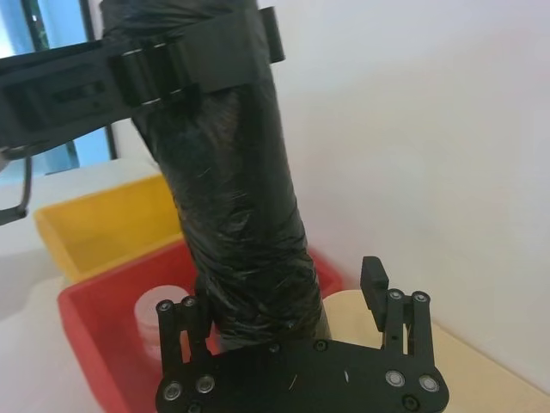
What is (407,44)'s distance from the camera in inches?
10.26

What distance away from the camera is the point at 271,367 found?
0.11 meters

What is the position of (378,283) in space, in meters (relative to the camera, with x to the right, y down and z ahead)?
(0.049, 0.037, 0.160)

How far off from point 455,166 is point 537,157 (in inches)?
2.10

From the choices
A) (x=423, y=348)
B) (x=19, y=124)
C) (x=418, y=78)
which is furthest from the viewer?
(x=418, y=78)

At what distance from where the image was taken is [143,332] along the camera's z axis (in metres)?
0.30

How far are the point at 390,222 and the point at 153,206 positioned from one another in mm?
388

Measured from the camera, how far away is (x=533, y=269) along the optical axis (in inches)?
9.59

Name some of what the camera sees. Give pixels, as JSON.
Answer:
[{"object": "garbage bag", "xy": [246, 215]}]

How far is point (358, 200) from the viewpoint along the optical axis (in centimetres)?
34.6

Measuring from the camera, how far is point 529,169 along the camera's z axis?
0.741ft

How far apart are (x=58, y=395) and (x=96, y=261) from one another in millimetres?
193

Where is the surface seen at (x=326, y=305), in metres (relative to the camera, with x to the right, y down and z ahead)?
(0.050, 0.097, 0.333)

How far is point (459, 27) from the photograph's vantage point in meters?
0.23

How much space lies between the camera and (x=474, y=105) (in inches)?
9.39

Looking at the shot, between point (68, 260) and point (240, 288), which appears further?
point (68, 260)

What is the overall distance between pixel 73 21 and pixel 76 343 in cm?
106.5
